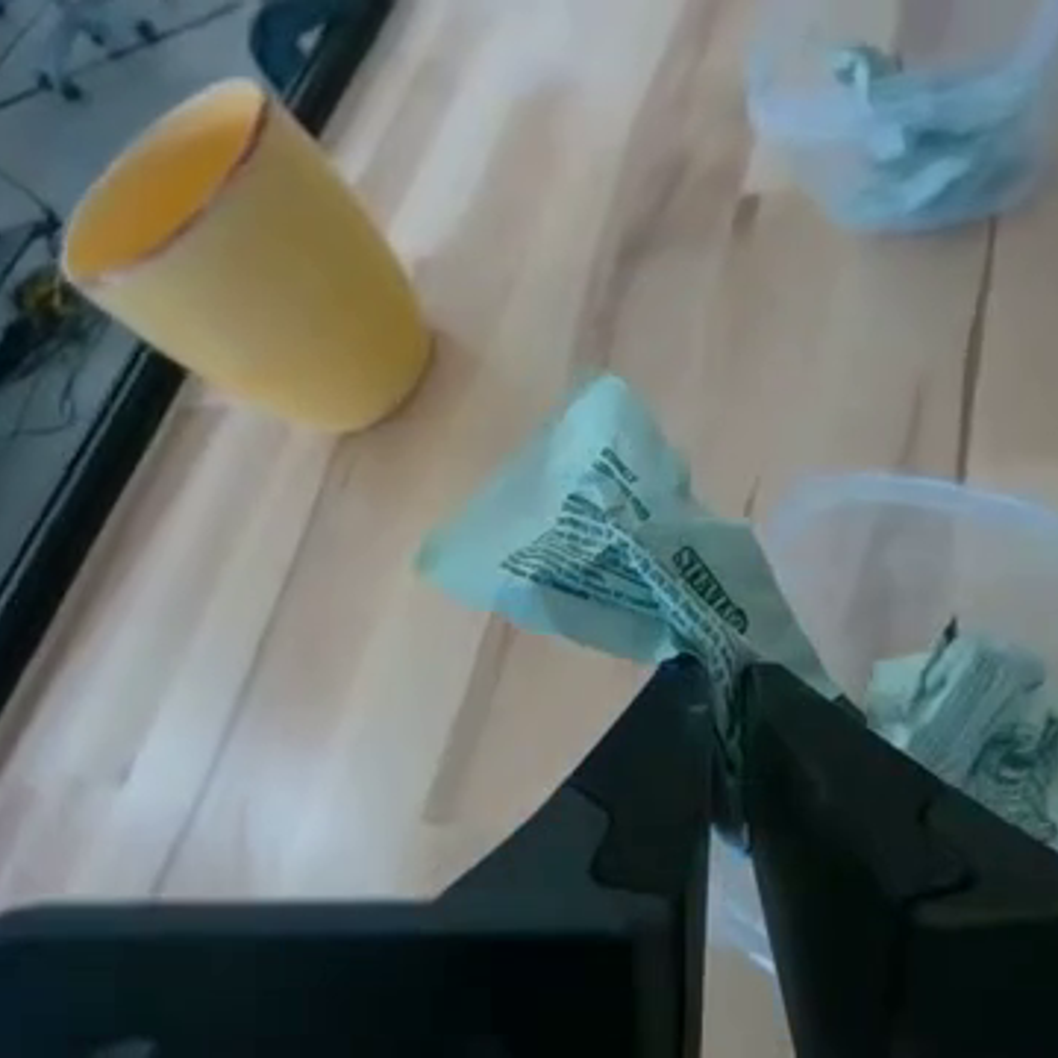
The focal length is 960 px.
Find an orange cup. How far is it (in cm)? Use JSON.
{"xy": [230, 254], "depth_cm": 28.0}
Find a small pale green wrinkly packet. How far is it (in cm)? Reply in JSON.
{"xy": [583, 548], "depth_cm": 11.6}
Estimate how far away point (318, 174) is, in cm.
30.0
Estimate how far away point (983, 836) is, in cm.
6.6
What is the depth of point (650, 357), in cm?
30.6
